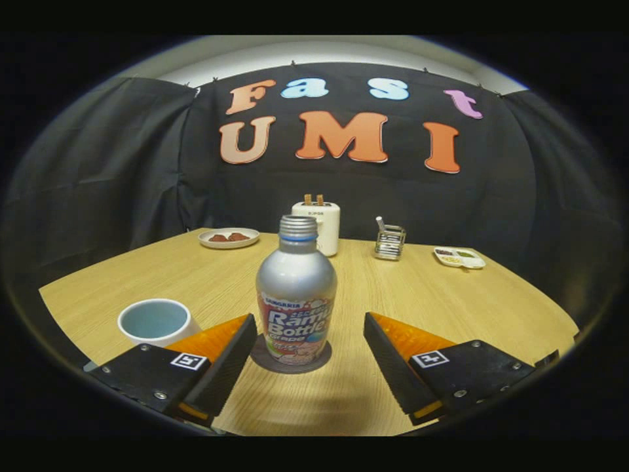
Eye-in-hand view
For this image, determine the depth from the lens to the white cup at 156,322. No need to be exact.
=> roughly 6 in
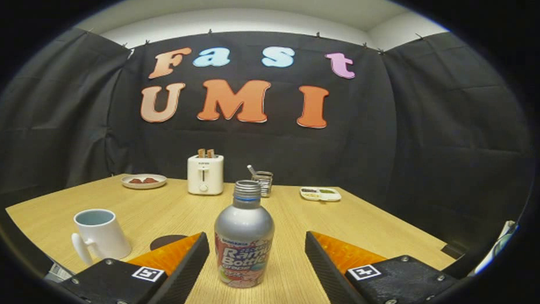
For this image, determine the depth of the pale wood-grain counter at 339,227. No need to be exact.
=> roughly 16 in
